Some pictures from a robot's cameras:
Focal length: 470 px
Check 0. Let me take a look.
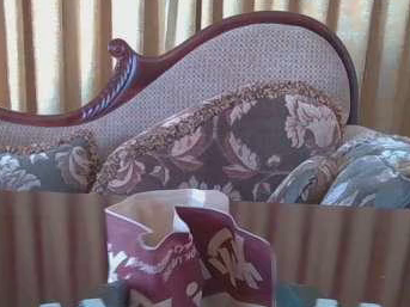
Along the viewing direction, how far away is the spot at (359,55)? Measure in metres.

2.11 m

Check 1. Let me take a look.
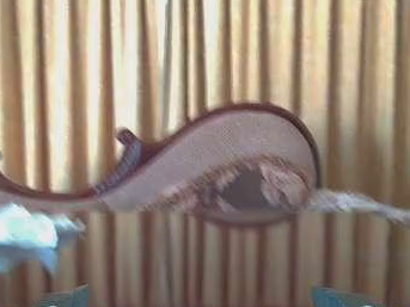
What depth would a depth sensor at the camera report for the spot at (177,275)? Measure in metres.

0.40 m

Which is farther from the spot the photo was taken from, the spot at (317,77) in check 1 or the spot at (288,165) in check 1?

the spot at (317,77) in check 1

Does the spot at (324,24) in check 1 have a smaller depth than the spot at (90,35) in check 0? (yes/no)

no

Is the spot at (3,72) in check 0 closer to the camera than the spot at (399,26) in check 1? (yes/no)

yes

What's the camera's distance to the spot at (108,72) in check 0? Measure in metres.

2.10 m

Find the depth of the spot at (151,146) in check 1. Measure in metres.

1.94 m

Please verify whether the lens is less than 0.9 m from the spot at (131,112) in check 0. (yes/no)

no

